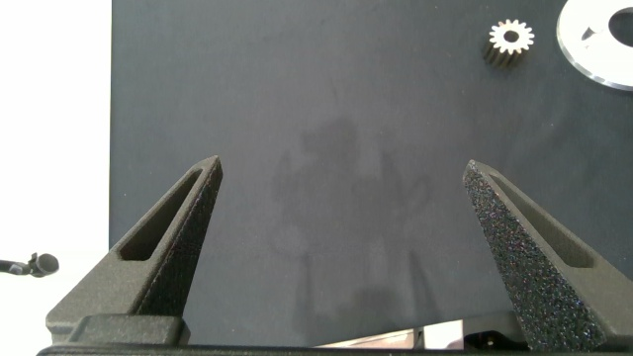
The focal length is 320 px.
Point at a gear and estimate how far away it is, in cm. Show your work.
Pixel: (508, 43)
Opposite edges: (489, 37), (528, 50)
Size in the image = sqrt((528 - 489)**2 + (50 - 37)**2) = 41 px
Actual size ~ 3.9 cm
Distance = focal length * actual size / size in the image = 320 * 3.9 / 41 = 30.4 cm
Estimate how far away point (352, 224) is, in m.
0.321
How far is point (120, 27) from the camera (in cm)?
43.8
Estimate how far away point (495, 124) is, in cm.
32.8
